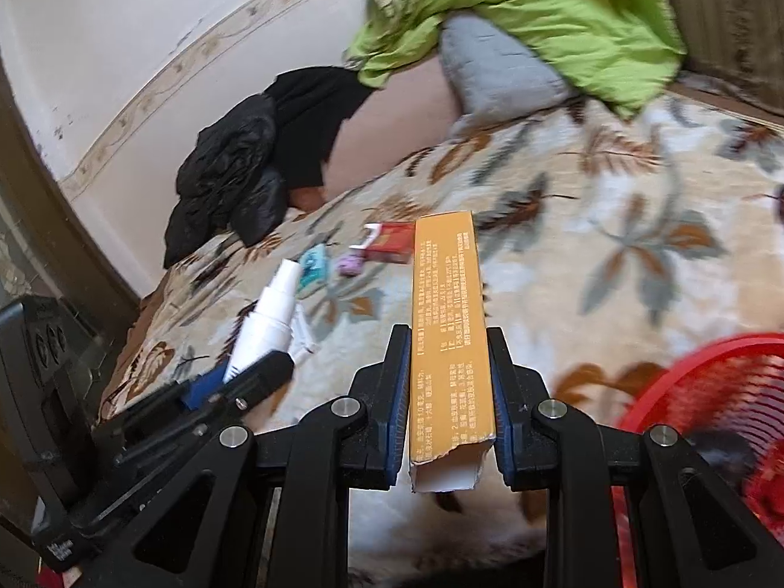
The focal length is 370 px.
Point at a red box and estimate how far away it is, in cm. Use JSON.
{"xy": [392, 242], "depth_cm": 49.0}
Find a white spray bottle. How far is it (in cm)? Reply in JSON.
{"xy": [268, 321], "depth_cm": 17.9}
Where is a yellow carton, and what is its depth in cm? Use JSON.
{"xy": [450, 337], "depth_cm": 10.7}
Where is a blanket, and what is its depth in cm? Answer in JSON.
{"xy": [660, 246], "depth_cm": 29.9}
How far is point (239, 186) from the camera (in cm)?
77.1
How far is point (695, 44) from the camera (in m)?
0.492
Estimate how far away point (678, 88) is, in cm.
53.1
